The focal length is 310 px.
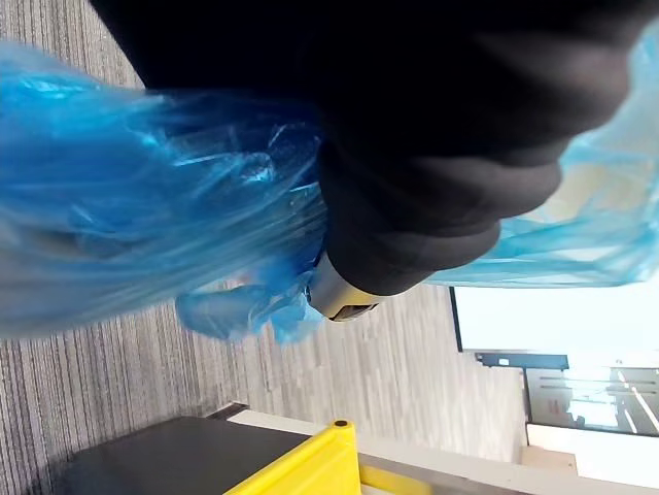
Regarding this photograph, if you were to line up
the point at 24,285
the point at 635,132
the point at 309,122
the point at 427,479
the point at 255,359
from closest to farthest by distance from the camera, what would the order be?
the point at 309,122
the point at 24,285
the point at 635,132
the point at 427,479
the point at 255,359

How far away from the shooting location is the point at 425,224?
0.070 m

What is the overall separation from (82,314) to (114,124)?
11.3 cm

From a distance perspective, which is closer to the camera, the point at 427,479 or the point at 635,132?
the point at 635,132

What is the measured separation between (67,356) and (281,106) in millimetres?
694

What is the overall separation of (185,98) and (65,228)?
0.202 feet

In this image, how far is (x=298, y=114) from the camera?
83 mm

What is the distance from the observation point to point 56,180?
0.315 ft

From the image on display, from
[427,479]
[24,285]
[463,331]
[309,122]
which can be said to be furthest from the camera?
[463,331]

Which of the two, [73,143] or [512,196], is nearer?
[512,196]

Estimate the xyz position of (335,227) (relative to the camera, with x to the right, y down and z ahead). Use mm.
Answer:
(-1, -8, 85)

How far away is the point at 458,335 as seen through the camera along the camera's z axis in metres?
2.268

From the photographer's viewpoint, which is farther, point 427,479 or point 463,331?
point 463,331

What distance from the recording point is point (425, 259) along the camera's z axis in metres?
0.081

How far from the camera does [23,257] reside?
0.381 feet

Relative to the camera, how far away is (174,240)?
10.3cm

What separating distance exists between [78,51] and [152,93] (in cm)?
74.8

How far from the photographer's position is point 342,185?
0.240 feet

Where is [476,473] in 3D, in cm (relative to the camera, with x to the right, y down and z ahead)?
(19.6, 30.5, 43.8)

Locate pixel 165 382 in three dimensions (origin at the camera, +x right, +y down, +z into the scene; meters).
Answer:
(-0.377, 0.272, 0.680)

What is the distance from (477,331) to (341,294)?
102.50 inches

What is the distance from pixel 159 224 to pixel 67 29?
2.534 feet

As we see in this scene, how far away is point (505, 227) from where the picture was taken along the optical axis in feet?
0.483
